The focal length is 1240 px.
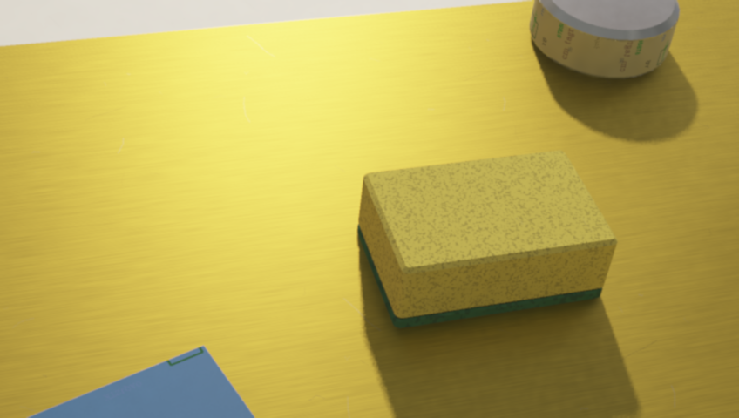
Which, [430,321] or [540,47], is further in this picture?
[540,47]

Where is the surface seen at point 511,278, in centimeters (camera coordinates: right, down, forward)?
(6.5, 3.2, 56.8)

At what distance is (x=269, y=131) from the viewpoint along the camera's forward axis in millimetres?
668

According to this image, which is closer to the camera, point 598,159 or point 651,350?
point 651,350

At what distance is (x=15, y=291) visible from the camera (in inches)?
22.30

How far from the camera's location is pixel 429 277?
0.551 metres

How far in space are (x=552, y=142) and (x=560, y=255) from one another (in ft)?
0.428

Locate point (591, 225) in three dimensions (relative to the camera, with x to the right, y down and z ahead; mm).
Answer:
(103, 8, 577)

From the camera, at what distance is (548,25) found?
726 millimetres

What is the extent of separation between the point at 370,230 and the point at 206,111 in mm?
139

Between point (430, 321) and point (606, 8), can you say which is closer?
point (430, 321)

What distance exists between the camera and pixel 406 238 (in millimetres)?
560

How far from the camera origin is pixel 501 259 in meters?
0.558

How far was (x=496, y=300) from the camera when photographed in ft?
1.889

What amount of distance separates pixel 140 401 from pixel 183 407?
0.017 m

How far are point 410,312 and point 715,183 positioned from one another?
207mm

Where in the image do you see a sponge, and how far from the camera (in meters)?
[483, 237], 0.565 meters

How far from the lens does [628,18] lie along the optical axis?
717 millimetres
